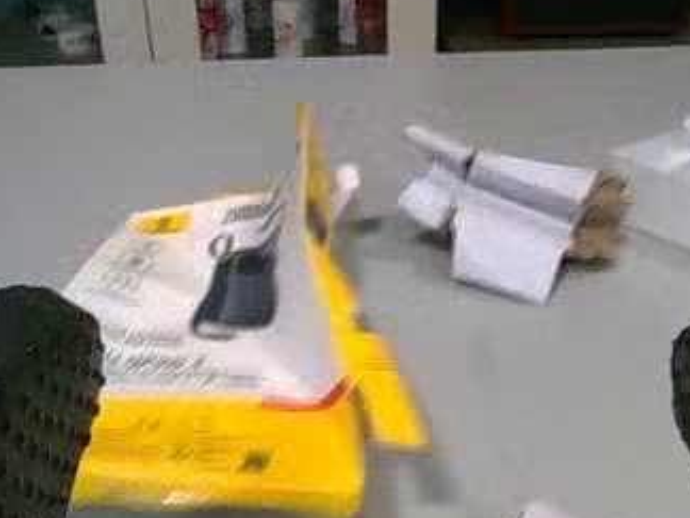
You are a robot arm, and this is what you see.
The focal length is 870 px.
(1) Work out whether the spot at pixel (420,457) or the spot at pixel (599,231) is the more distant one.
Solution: The spot at pixel (599,231) is further.
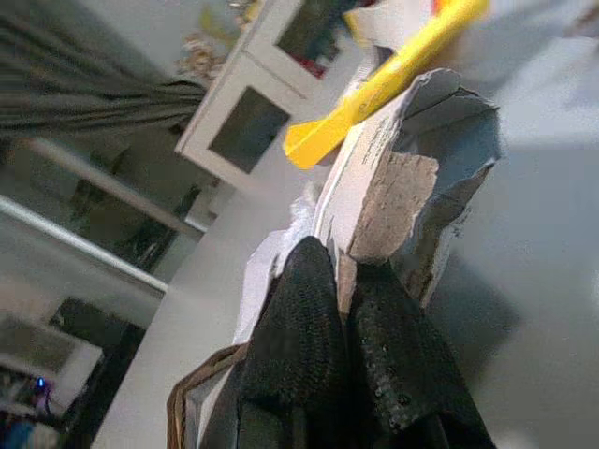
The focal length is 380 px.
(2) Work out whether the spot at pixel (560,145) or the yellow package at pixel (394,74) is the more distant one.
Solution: The yellow package at pixel (394,74) is further.
